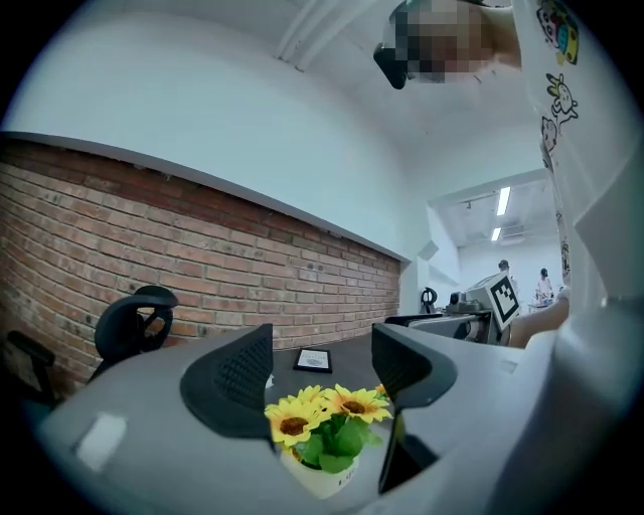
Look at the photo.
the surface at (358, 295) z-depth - 105.6 cm
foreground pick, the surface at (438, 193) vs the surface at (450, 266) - The surface at (438, 193)
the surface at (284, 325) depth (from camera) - 68.5 cm
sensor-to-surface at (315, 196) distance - 73.3 cm
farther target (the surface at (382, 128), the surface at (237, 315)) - The surface at (382, 128)
